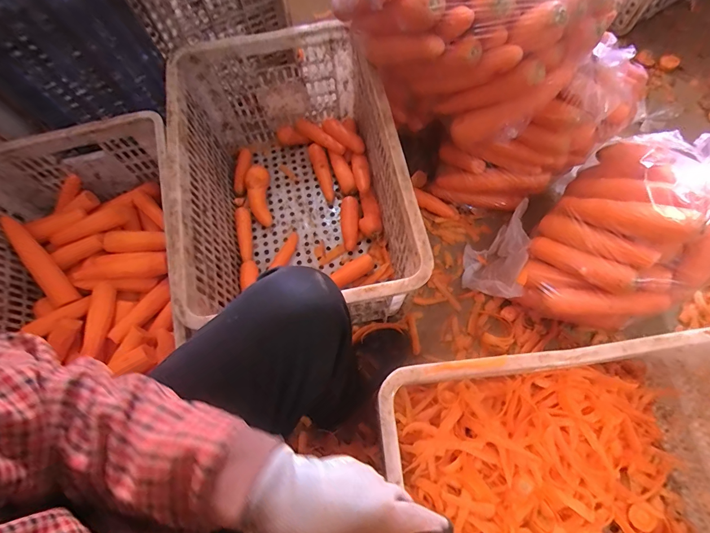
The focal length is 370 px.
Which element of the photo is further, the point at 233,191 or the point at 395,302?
the point at 233,191

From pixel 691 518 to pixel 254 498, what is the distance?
768 millimetres

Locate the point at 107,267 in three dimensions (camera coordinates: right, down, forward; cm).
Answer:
(-45.3, 0.3, 67.4)

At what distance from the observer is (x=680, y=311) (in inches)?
28.96

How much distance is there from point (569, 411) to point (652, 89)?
33.01 inches

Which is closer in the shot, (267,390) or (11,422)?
(11,422)

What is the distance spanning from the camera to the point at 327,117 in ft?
2.722

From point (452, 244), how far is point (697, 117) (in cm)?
67.5

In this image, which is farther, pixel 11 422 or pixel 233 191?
pixel 233 191

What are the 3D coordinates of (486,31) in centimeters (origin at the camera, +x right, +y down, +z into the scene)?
(16.7, -29.8, 46.7)

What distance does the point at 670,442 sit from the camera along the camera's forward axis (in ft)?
2.117

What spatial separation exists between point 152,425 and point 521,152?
64.1cm

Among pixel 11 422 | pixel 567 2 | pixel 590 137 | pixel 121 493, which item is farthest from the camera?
pixel 590 137

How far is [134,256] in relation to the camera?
67.5 centimetres

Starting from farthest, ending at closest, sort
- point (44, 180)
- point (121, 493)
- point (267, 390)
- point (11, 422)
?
point (44, 180) → point (267, 390) → point (121, 493) → point (11, 422)

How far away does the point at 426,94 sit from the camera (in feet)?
2.058

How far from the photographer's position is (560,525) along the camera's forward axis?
0.583 m

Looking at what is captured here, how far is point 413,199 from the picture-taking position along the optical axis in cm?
53.6

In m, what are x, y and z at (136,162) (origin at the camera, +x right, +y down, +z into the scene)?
(-0.416, -0.198, 0.702)

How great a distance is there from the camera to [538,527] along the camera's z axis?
57.4cm

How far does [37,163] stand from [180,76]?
1.006ft

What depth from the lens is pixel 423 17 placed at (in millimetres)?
464

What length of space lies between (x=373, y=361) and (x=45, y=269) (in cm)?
63.4
